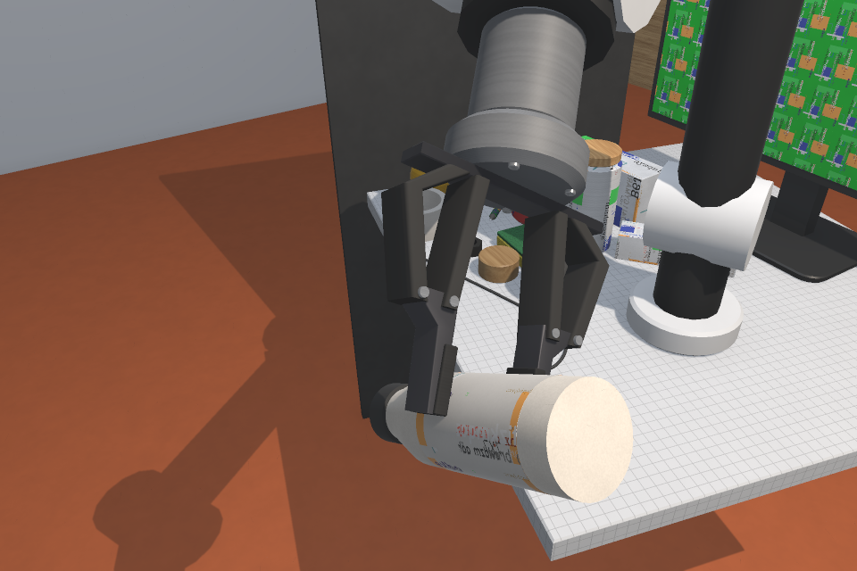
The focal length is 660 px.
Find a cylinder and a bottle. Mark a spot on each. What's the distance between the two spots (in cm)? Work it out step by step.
Cylinder: at (498, 264), depth ≈ 89.2 cm
Bottle: at (520, 432), depth ≈ 23.0 cm
Gap across the image ≈ 10.1 cm
Depth gap = 89.2 - 23.0 = 66.2 cm
Total distance = √(gap across the image² + depth gap²) = √(10.1² + 66.2²) = 67.0 cm
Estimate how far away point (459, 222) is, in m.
0.282
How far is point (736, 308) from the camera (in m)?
0.789
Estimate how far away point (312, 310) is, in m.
2.258
